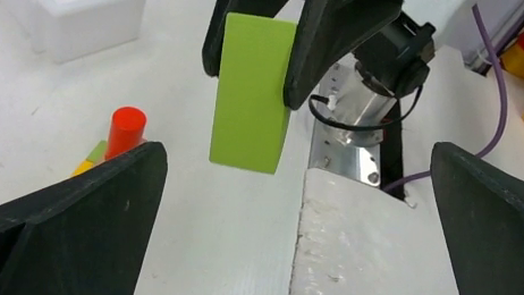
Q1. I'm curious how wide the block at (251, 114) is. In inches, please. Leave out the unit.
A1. 0.9

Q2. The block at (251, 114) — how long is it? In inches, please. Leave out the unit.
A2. 2.1

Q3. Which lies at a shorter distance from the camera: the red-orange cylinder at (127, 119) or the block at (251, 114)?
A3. block

